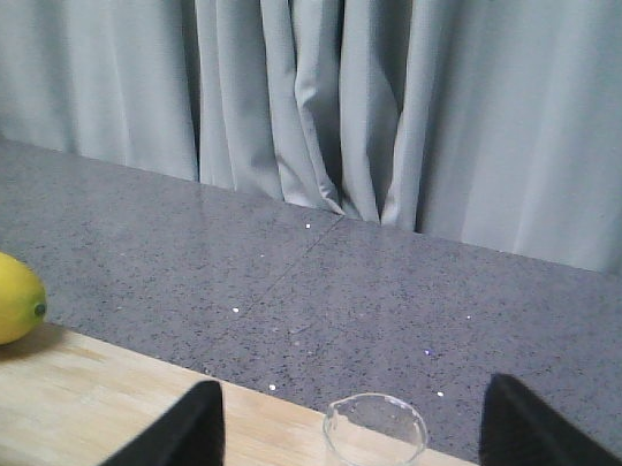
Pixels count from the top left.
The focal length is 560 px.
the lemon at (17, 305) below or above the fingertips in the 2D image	Above.
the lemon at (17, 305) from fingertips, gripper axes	Left by 21.5 cm / down by 8.1 cm / forward by 23.3 cm.
